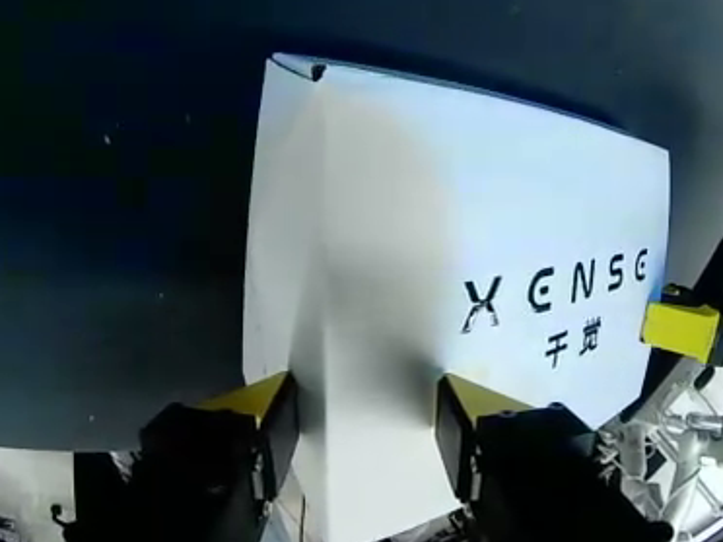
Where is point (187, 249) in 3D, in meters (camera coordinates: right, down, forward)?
(-0.063, -0.007, 0.139)

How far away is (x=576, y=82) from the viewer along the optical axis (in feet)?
0.531

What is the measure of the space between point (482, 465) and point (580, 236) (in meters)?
0.092

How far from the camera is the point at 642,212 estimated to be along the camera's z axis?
0.151m

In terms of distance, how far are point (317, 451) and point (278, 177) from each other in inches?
2.91

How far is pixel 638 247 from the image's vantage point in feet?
0.508

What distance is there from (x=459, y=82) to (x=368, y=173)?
0.081 m

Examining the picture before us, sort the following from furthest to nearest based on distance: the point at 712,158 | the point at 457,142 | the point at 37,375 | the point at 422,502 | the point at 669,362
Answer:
the point at 669,362 → the point at 712,158 → the point at 37,375 → the point at 422,502 → the point at 457,142

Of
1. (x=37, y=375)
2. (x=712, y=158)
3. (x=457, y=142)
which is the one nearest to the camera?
(x=457, y=142)

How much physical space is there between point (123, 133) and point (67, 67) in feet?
0.094

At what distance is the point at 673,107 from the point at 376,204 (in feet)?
0.857

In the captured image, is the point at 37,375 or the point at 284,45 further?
the point at 37,375

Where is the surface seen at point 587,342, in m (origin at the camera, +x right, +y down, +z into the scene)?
(0.091, 0.031, 0.147)

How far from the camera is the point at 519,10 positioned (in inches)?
5.08

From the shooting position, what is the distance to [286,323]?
4.31 inches

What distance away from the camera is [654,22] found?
0.513ft

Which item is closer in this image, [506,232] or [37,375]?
[506,232]

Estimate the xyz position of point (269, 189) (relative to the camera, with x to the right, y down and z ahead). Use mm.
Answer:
(-26, -23, 112)

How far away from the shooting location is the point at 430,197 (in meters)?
0.096

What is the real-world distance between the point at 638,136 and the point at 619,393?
157 mm

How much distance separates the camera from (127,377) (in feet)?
0.538

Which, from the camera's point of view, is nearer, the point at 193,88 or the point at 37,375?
the point at 193,88

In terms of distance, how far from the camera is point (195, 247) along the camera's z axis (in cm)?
14.0
